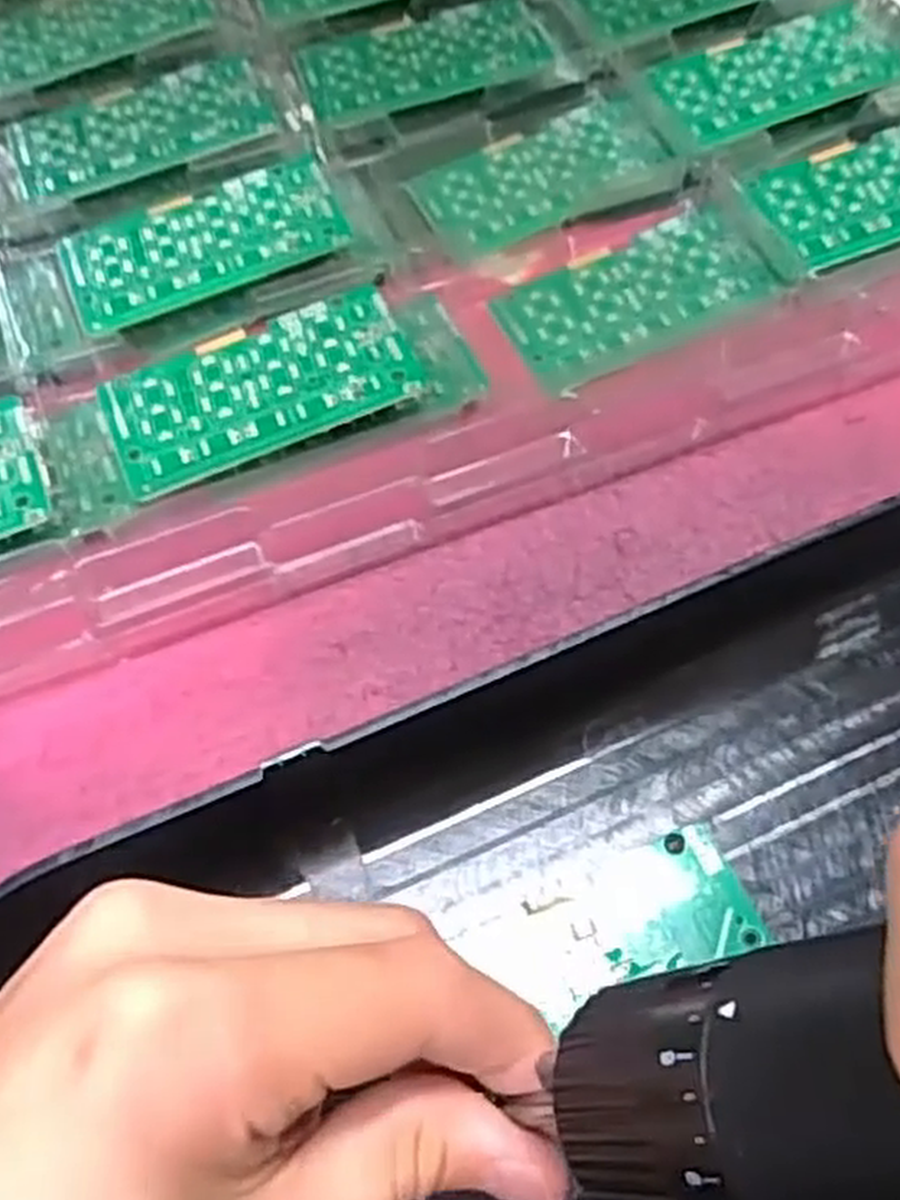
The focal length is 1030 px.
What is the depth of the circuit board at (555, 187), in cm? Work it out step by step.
Edge pixels: (432, 231), (656, 133)
True size ≈ 9.2 cm
Apparent size = √((656 − 432)² + (231 − 133)²) = 244 px
Distance from the camera = focal length × true size ÷ apparent size = 1030 × 9.2 ÷ 244 = 38.8 cm
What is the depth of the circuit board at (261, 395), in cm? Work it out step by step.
Edge pixels: (112, 447), (407, 335)
True size ≈ 9.8 cm
Apparent size = √((407 − 112)² + (447 − 335)²) = 316 px
Distance from the camera = focal length × true size ÷ apparent size = 1030 × 9.8 ÷ 316 = 31.9 cm
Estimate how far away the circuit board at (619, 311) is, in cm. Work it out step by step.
Edge pixels: (517, 350), (749, 247)
True size ≈ 8.7 cm
Apparent size = √((749 − 517)² + (350 − 247)²) = 254 px
Distance from the camera = focal length × true size ÷ apparent size = 1030 × 8.7 ÷ 254 = 35.3 cm
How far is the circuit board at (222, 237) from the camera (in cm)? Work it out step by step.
Edge pixels: (70, 293), (335, 196)
True size ≈ 9.6 cm
Apparent size = √((335 − 70)² + (293 − 196)²) = 282 px
Distance from the camera = focal length × true size ÷ apparent size = 1030 × 9.6 ÷ 282 = 35.1 cm
